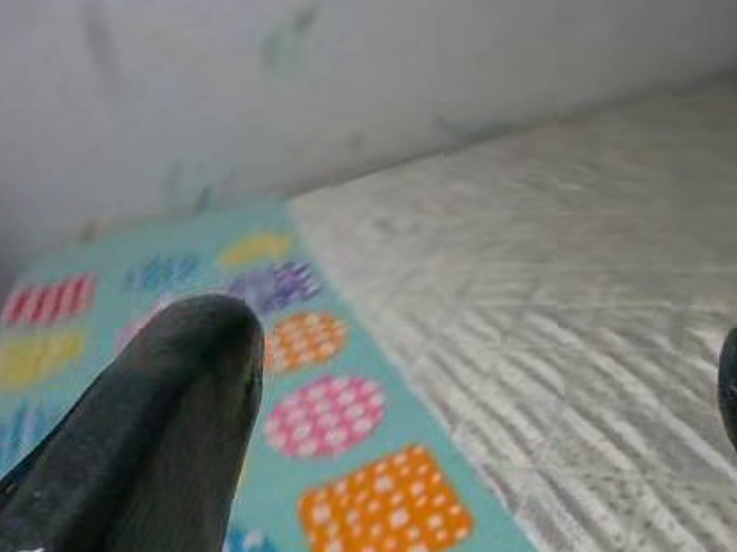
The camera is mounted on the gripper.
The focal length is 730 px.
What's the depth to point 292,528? 62.1 cm.
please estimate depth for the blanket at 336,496 64.2 cm.
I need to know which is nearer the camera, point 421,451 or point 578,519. Point 578,519.
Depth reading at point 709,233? 93.3 cm.
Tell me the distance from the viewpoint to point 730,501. 52.9 cm.
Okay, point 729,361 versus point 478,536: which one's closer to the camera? Point 729,361.
